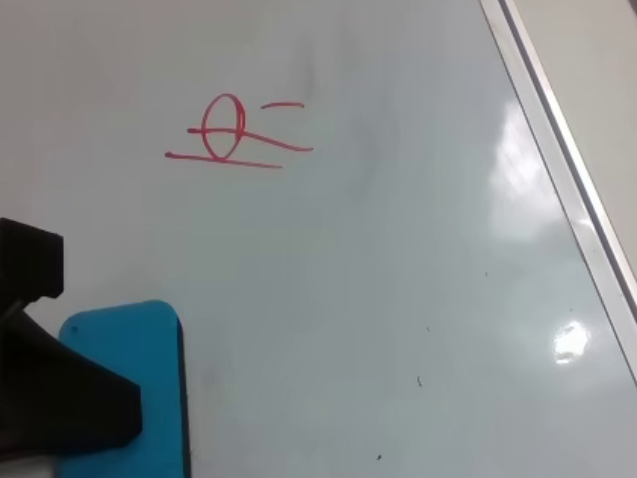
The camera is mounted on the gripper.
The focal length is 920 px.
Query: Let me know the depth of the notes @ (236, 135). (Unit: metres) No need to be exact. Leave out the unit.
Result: 0.49
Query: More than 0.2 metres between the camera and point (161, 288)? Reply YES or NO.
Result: YES.
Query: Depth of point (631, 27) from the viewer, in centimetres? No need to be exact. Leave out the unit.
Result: 52
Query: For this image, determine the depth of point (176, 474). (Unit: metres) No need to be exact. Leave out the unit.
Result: 0.36
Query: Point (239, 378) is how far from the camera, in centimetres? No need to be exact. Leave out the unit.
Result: 40
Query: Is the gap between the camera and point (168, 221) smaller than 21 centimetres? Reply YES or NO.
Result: NO.
